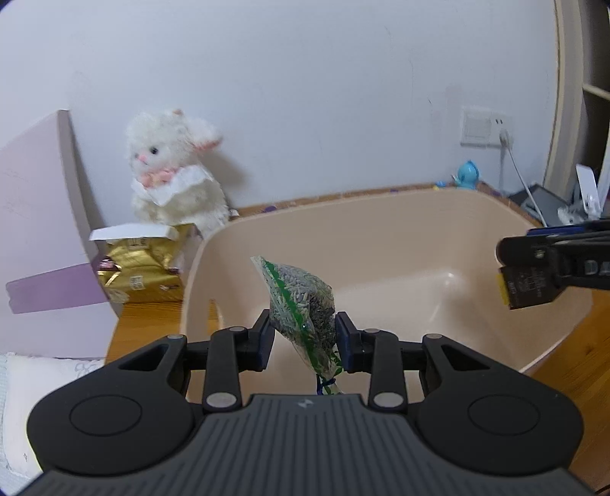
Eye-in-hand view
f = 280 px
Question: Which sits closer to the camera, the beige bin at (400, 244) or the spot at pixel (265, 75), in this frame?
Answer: the beige bin at (400, 244)

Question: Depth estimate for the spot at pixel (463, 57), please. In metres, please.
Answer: 0.425 m

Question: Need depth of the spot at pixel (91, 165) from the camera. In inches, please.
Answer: 16.6 in

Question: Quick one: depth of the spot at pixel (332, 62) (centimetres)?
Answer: 41.5 cm

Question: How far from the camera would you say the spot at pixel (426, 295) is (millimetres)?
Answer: 314 mm

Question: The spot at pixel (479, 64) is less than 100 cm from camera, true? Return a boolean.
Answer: true

